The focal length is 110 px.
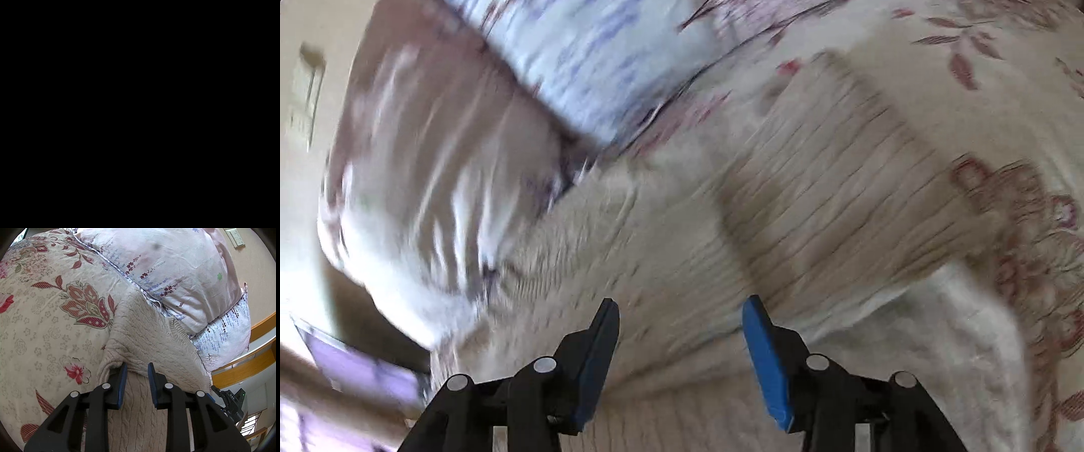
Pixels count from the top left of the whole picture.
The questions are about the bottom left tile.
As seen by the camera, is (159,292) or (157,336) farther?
(159,292)

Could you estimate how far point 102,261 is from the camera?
0.617 ft

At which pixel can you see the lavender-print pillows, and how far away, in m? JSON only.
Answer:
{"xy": [172, 271], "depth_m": 0.185}

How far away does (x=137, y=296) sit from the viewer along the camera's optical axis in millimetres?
191

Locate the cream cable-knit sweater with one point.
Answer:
(146, 338)

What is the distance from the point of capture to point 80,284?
0.407 feet

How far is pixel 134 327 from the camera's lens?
0.511ft

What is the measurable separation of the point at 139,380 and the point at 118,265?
0.800 ft

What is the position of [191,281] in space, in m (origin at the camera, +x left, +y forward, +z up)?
(-0.128, 0.198, 0.138)

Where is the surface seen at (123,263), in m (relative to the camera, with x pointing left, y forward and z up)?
(0.032, 0.189, 0.171)

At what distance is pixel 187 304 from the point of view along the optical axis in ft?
0.832

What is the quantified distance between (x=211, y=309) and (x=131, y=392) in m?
0.336

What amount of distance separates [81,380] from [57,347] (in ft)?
0.128

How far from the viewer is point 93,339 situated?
11.4cm

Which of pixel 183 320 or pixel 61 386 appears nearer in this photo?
pixel 61 386

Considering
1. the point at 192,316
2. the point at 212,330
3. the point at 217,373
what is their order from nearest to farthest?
1. the point at 192,316
2. the point at 212,330
3. the point at 217,373

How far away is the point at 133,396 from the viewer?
0.118m

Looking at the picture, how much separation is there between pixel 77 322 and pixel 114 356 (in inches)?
2.28

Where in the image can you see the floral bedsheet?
(43, 331)

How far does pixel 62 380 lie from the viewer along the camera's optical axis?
0.235 feet
